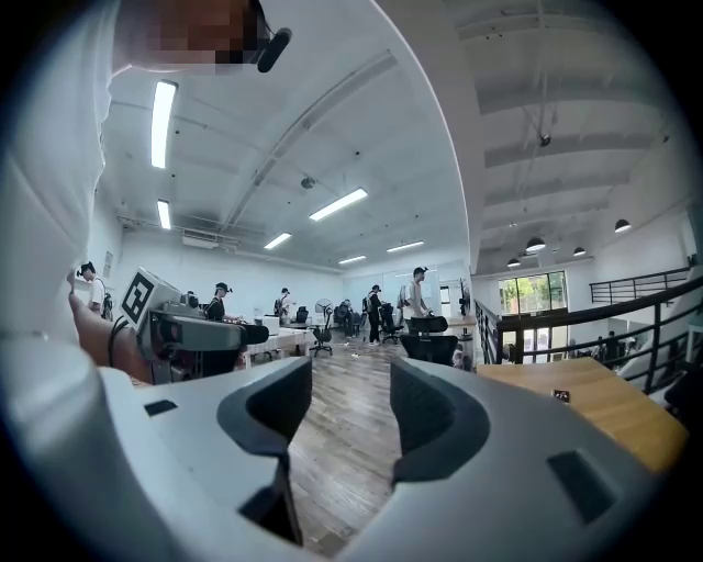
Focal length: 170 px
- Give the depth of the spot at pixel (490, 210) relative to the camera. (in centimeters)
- The spot at pixel (490, 210) sits about 364.3 centimeters away.
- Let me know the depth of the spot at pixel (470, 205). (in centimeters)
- About 146.6 centimeters from the camera.
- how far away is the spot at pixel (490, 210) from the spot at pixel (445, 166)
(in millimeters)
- Around 2356 millimeters, point to point.
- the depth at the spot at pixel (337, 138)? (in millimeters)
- Approximately 2074 millimeters.
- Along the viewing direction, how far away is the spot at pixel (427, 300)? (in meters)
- Maybe 5.469 meters.
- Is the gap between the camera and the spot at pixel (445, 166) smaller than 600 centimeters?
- yes
